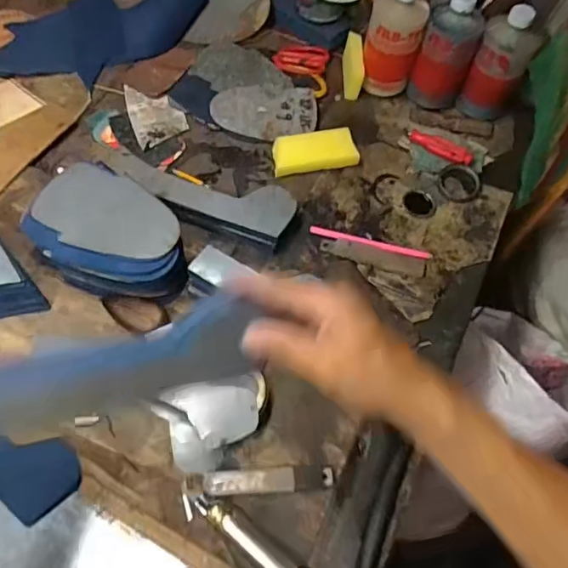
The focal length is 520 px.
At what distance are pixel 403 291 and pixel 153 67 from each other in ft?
1.579

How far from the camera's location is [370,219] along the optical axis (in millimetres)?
679

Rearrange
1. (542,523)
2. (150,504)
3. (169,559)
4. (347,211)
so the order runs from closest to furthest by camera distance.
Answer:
(542,523), (169,559), (150,504), (347,211)

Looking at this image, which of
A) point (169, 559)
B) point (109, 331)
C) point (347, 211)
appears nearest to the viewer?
point (169, 559)

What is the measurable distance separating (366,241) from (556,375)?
1.375ft

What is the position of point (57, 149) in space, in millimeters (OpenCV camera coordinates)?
(-299, -178, 687)

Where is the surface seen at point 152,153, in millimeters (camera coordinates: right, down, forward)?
(-175, -173, 693)

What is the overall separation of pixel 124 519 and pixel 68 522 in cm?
4.7

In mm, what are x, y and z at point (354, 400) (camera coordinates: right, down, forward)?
(44, 73, 324)

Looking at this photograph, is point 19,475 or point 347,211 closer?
point 19,475

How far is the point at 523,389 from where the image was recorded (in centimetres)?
69.5

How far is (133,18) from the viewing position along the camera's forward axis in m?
0.799

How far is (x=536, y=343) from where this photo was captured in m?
0.853

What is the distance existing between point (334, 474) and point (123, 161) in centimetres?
44.2

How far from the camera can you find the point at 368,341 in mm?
327

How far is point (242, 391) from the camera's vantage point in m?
0.513

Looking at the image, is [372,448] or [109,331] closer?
[372,448]

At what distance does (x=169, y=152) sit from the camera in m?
0.698

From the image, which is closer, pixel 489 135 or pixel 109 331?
pixel 109 331

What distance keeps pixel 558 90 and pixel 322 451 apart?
505 mm

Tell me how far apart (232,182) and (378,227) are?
20.0 cm

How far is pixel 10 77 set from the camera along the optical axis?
720 mm

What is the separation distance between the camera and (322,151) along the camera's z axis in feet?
2.284
